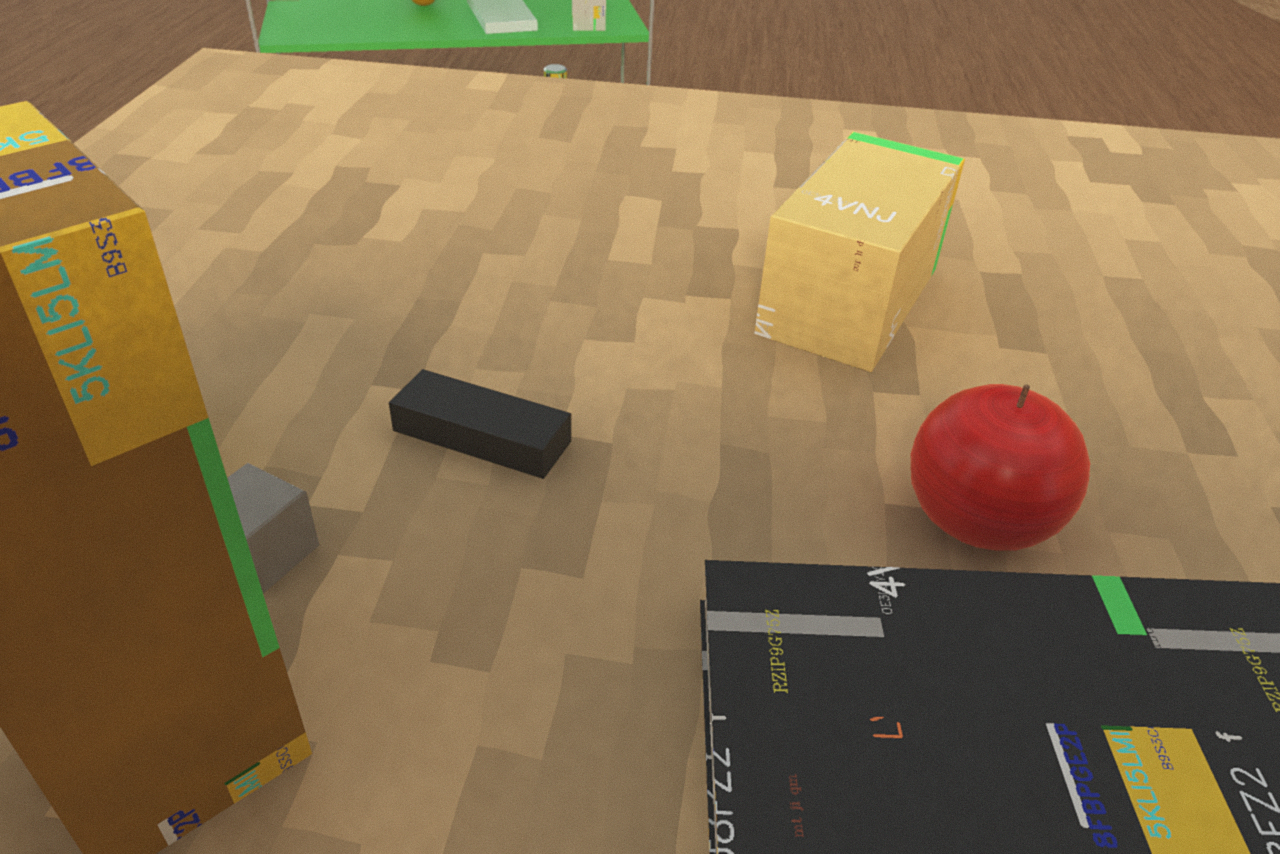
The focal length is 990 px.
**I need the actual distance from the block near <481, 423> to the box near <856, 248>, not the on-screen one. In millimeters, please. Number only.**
203

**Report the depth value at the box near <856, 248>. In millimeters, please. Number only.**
490

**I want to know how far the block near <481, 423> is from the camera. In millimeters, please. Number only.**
453

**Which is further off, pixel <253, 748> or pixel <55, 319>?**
pixel <253, 748>

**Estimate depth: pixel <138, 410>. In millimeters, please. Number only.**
231

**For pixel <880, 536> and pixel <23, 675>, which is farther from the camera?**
pixel <880, 536>

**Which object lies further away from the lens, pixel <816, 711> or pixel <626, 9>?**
pixel <626, 9>

